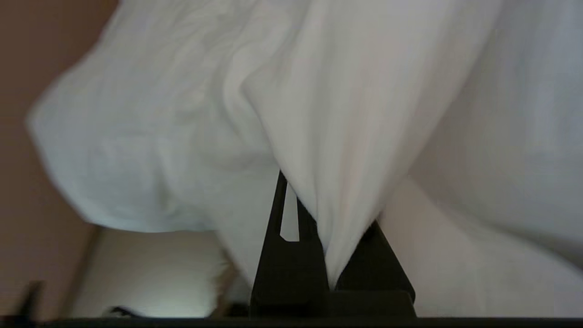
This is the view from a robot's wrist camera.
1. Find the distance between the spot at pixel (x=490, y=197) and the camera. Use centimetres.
31.8
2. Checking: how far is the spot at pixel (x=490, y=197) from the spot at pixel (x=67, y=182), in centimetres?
109.5
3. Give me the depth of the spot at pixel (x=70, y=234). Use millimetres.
1900
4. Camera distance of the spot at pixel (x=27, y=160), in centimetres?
170.9
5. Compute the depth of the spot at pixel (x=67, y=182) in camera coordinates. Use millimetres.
898
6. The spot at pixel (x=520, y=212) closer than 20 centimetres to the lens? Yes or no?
No
